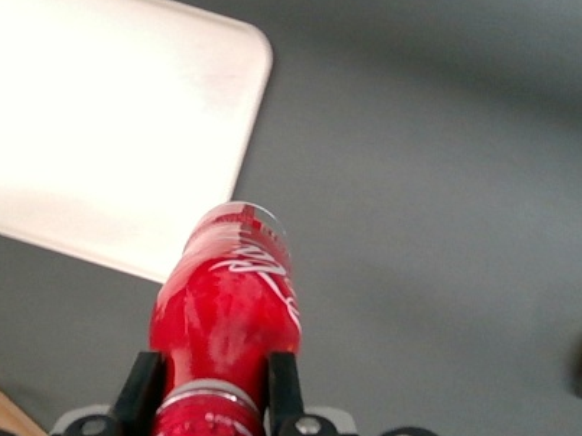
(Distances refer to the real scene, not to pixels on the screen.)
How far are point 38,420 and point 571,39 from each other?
25.78 inches

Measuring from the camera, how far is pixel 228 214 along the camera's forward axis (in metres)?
0.236

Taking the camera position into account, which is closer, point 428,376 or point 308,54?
point 308,54

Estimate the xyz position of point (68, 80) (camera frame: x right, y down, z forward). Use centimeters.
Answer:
(-21.5, -13.4, 51.6)

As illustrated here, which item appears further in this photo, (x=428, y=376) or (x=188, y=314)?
(x=428, y=376)

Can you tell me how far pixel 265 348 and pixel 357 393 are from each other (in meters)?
0.467

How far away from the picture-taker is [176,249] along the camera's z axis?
0.548 meters

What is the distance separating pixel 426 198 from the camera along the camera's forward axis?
1.841 feet

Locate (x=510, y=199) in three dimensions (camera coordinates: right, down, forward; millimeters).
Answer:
(215, -18, 568)

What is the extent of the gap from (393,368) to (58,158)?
0.398 m

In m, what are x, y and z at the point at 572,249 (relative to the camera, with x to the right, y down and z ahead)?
(0.279, 0.030, 0.580)

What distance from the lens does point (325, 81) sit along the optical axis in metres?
0.537

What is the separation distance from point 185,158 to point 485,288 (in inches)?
12.86

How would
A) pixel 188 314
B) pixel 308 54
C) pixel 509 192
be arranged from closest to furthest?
pixel 188 314 → pixel 308 54 → pixel 509 192

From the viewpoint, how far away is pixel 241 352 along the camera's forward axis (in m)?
0.142

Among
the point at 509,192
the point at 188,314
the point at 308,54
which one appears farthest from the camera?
the point at 509,192

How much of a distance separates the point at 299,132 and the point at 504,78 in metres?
0.204

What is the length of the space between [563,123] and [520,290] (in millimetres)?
171

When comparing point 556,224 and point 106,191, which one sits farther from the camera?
point 556,224

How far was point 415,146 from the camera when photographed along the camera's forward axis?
0.553m

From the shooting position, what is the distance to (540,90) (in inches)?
21.81

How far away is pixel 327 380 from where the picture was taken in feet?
1.906

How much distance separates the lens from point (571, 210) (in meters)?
0.574
